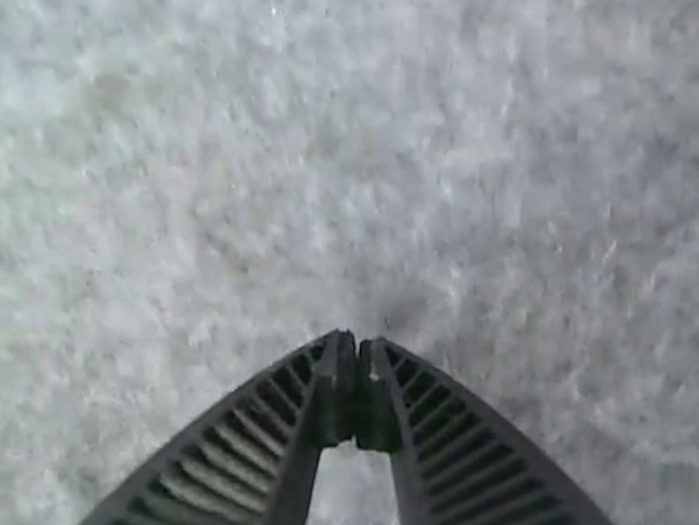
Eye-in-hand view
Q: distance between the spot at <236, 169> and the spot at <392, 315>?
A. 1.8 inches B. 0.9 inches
A
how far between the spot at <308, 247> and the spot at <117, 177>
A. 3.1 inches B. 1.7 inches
B
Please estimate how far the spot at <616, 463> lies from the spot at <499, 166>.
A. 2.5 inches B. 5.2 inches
A
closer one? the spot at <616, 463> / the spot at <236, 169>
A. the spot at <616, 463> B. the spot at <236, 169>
A
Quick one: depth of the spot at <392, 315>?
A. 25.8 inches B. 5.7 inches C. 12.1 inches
B
